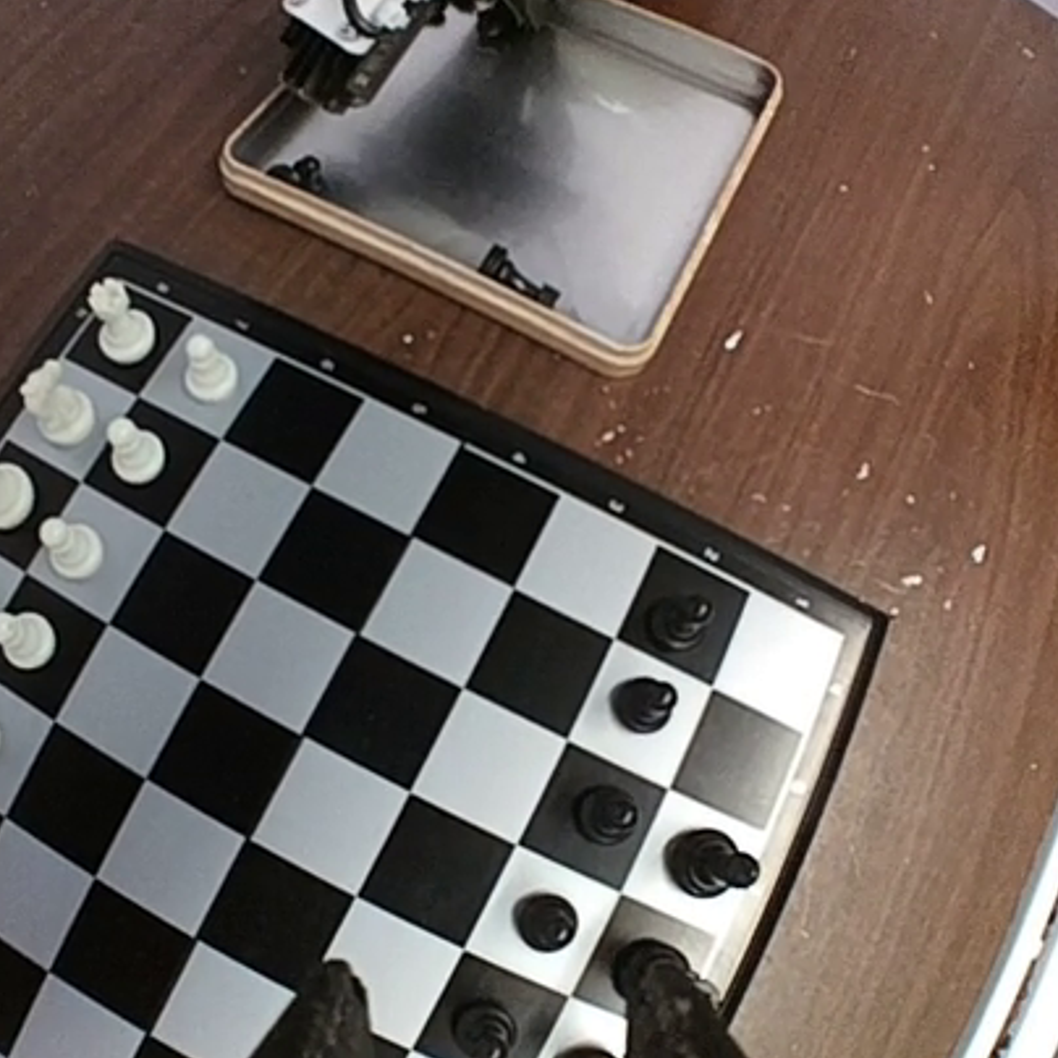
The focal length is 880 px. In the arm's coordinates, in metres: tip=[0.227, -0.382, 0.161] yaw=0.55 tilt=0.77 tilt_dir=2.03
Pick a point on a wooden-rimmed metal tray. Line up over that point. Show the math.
Wooden-rimmed metal tray: at (546, 129)
Going straight down, the gripper lands at: (451, 916)
Gap right in the image ~ 0.030 m
Gap up in the image ~ 0.276 m
Image right, in the arm's axes = (cos(yaw), sin(yaw)) = (cos(0.55), sin(0.55)) = (0.853, 0.523)
Image up, in the arm's axes = (-sin(yaw), cos(yaw)) = (-0.523, 0.853)
Move = gap right * image right + gap up * image up = 0.030 * (0.853, 0.523) + 0.276 * (-0.523, 0.853) = (-0.119, 0.251) m
Goal = tip + move = (0.227, -0.382) + (-0.119, 0.251) = (0.108, -0.131) m
Length of the move = sqrt((-0.119)**2 + 0.251**2) = 0.278 m
Already lined up (within 0.02 m)? 0.278 >= 0.02, so no
